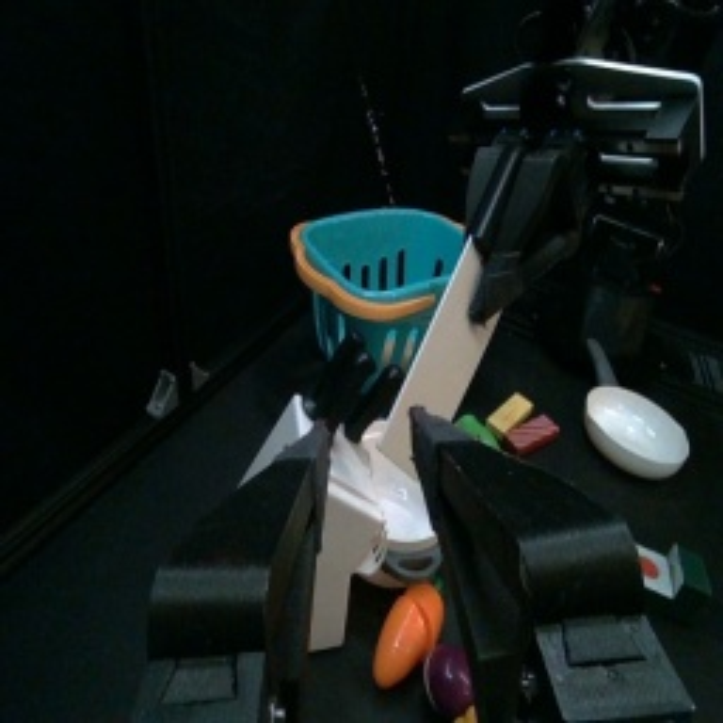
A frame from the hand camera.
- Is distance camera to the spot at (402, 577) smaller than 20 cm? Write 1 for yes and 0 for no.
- 0
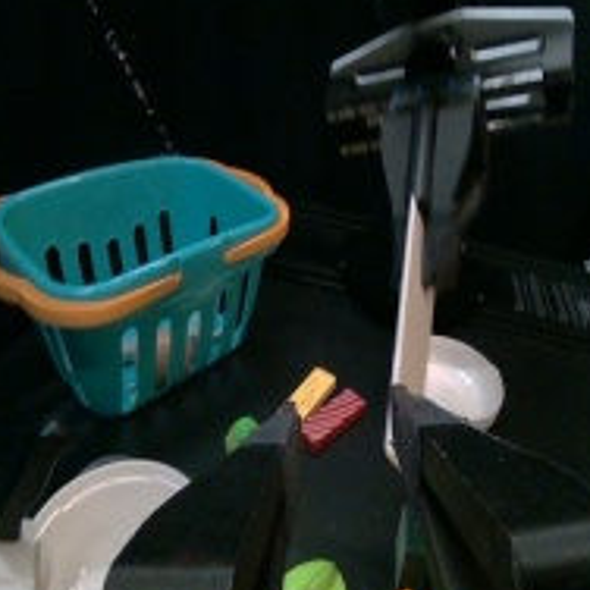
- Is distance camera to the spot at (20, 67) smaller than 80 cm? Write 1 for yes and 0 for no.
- 1
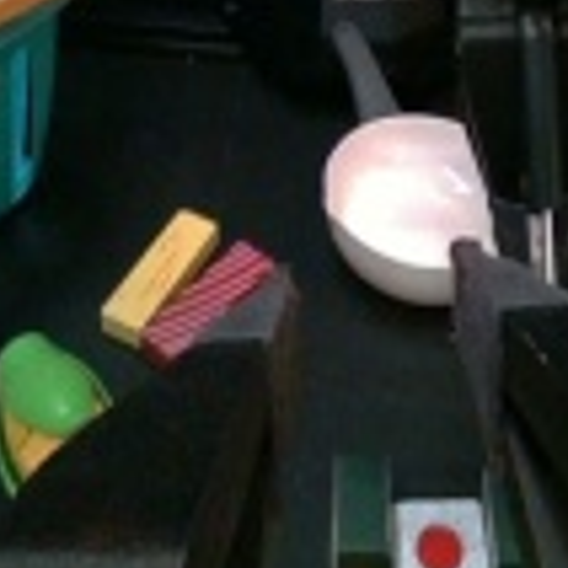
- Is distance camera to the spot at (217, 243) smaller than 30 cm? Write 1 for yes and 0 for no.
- 0
